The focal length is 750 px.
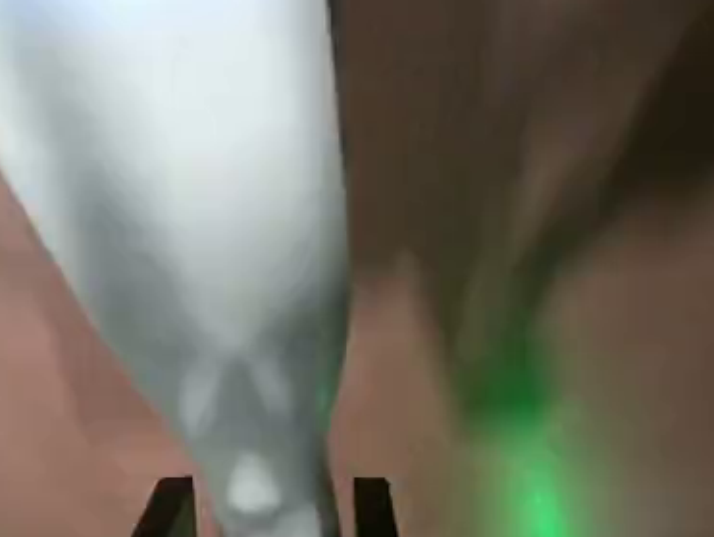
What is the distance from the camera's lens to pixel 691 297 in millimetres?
200

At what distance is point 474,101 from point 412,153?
0.017m

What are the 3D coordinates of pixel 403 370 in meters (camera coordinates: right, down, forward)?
(0.013, 0.030, 0.221)

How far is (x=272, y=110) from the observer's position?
107 millimetres

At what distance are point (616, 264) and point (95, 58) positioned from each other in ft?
0.444

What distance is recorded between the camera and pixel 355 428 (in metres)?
0.247

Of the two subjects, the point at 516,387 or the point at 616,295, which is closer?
the point at 616,295

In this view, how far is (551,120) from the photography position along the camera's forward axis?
15.0 cm

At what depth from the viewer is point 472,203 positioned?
167mm

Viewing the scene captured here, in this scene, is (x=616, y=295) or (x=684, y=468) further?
(x=684, y=468)

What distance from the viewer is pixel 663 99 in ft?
0.483

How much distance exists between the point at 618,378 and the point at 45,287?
6.56 inches

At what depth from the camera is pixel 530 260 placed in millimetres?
184

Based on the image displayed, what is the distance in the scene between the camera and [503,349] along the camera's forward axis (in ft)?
0.701

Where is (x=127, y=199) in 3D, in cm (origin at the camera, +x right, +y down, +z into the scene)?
(-3.4, -1.0, 10.9)

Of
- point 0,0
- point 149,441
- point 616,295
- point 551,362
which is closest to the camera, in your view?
point 0,0

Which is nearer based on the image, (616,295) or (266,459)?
(266,459)

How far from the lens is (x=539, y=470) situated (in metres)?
0.279

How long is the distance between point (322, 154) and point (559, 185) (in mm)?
70

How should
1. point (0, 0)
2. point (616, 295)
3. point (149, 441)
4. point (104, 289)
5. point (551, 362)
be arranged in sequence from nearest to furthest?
point (0, 0), point (104, 289), point (616, 295), point (551, 362), point (149, 441)

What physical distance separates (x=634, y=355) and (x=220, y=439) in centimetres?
14.1

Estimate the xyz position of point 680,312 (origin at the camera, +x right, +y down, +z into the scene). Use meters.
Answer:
(0.087, 0.012, 0.205)

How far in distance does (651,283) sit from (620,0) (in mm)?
87
